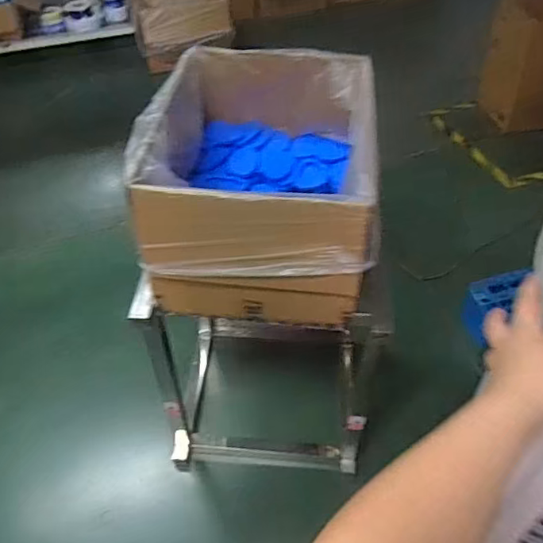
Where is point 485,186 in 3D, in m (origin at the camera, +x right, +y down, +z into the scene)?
(0.945, -0.374, 2.386)

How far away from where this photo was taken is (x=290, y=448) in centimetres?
153.7

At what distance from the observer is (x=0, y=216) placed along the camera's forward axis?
2076 millimetres

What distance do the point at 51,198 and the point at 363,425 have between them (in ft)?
5.232

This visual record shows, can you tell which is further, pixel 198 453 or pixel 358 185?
pixel 198 453

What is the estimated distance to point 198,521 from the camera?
142.6 centimetres

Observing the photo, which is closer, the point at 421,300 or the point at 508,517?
the point at 508,517

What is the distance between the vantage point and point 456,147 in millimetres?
2467

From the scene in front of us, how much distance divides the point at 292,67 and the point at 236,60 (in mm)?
121

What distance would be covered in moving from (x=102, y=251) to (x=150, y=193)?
132.1 cm

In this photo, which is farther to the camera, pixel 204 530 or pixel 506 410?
pixel 204 530

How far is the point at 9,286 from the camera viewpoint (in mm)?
1877

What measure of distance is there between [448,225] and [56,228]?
181.6cm

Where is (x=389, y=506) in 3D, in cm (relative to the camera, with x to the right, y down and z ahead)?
(6.7, 13.4, 30.7)

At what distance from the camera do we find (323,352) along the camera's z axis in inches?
63.42

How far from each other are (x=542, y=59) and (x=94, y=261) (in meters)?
2.054

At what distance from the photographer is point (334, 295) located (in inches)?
36.73

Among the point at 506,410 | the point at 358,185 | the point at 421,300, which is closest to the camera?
the point at 506,410

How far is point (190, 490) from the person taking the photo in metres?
1.447

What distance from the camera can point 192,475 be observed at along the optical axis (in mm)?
1459

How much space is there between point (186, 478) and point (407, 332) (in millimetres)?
870

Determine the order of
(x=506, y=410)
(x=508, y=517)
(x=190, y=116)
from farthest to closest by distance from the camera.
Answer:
(x=190, y=116), (x=508, y=517), (x=506, y=410)

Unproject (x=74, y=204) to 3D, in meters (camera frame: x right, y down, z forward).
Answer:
(-0.817, -0.278, 2.203)
